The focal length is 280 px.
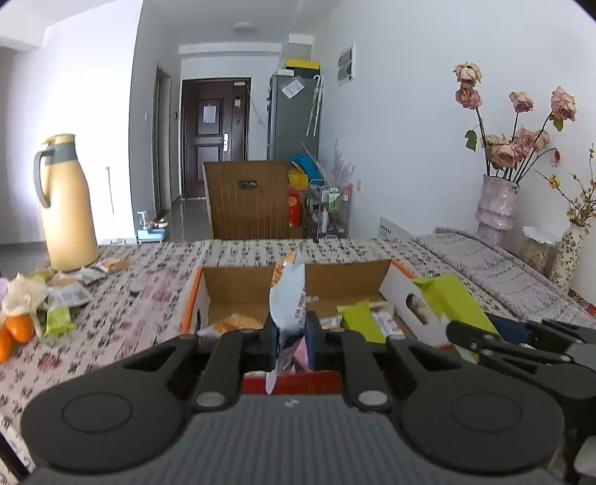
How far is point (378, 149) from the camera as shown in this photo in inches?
65.50

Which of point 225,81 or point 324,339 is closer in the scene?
point 324,339

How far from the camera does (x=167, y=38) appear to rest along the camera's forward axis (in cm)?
270.0

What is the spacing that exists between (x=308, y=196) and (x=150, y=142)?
210.5 cm

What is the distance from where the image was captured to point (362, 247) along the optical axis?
2.356 feet

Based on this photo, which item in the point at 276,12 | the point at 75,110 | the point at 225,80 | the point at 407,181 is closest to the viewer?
the point at 407,181

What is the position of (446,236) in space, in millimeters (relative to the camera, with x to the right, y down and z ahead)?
(489, -42, 794)

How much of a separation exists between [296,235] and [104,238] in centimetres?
208.3

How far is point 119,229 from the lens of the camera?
248.8cm

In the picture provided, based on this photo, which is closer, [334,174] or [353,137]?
[353,137]

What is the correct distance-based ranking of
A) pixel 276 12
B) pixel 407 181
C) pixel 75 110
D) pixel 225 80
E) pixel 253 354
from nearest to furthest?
pixel 253 354
pixel 407 181
pixel 75 110
pixel 276 12
pixel 225 80

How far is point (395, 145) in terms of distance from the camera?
1.450m

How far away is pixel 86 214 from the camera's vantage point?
20.19 inches

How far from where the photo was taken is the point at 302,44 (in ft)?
9.951

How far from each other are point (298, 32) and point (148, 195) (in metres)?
2.864

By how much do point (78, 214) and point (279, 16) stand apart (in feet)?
11.502

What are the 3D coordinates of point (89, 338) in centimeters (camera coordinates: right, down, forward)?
(-30.3, 13.2, 31.8)

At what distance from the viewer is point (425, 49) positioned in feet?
3.301

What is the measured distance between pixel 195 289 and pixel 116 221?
2.720 metres

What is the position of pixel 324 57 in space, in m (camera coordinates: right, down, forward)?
(0.351, -2.143, 2.563)

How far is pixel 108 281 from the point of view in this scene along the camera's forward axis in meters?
0.475

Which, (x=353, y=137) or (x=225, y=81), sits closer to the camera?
(x=353, y=137)

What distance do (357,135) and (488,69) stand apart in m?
1.343
